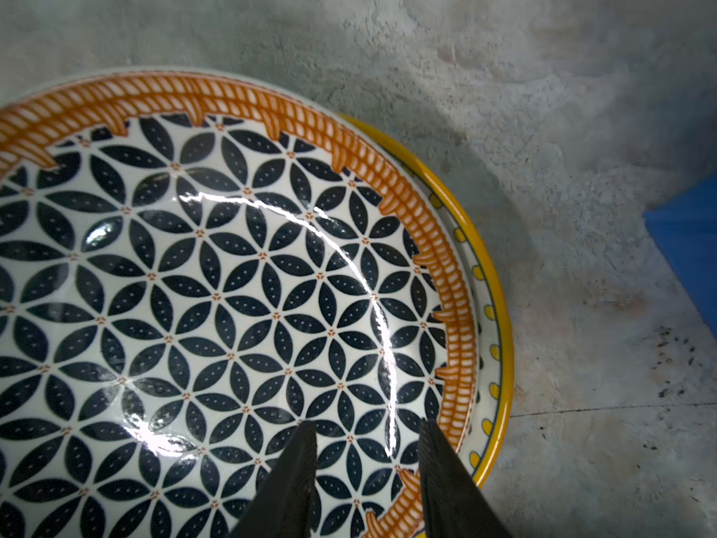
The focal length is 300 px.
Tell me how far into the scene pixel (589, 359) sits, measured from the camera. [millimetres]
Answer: 141 millimetres, roughly.
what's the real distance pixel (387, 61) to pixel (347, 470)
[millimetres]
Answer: I'd say 182 millimetres.
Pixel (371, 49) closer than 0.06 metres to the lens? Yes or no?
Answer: No.
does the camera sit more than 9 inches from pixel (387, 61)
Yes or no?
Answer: No.
